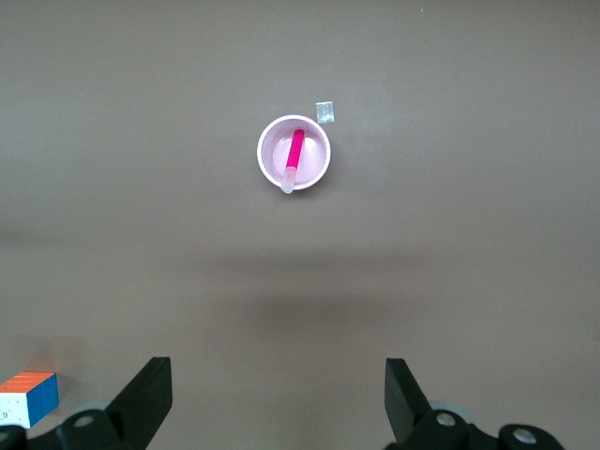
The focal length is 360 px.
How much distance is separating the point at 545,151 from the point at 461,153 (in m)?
0.118

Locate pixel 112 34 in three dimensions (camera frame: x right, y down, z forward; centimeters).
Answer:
(-27.8, -28.5, 52.7)

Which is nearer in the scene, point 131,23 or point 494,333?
point 131,23

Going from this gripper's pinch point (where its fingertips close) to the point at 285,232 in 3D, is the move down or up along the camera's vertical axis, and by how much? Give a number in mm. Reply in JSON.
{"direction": "up", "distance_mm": 58}

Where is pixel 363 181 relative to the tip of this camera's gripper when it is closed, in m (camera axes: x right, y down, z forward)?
(0.100, -0.133, 0.374)

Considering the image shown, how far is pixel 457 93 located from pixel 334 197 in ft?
0.749

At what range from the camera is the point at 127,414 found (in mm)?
114

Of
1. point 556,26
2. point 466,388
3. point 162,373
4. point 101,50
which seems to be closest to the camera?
point 162,373

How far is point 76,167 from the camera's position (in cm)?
55.9

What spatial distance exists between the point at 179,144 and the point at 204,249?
0.164 m

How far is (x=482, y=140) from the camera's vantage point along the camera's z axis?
20.45 inches

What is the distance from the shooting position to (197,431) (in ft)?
2.014

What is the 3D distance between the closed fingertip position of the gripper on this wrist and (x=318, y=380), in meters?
0.462

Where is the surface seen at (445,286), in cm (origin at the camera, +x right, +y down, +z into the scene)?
(21.8, 8.8, 55.3)

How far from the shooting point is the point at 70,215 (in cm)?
57.1

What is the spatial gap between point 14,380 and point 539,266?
33.62 inches

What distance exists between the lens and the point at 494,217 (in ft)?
1.753

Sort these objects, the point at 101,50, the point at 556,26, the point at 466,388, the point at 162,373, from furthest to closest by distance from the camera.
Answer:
the point at 466,388, the point at 101,50, the point at 556,26, the point at 162,373

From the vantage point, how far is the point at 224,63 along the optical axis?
525 mm

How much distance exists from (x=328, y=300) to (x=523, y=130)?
1.235 ft

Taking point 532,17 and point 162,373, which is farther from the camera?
point 532,17

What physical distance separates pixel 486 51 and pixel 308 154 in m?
0.285

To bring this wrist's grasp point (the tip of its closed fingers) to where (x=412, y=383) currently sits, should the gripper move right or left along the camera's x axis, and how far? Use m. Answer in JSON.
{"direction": "right", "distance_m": 0.049}

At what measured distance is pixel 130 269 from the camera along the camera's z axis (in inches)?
22.78

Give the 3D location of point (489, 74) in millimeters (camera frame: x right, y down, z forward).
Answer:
(263, -217, 506)

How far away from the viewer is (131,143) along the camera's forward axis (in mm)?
549

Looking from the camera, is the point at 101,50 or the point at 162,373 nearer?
the point at 162,373
